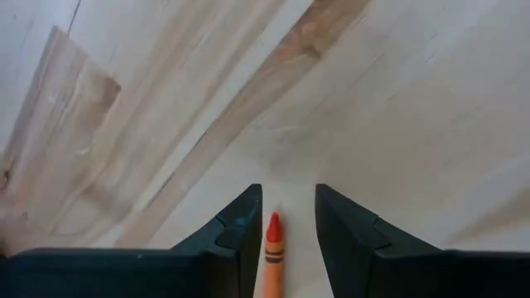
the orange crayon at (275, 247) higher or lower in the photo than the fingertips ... lower
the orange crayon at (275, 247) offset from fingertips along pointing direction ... 0.7 cm
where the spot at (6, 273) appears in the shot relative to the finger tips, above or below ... below
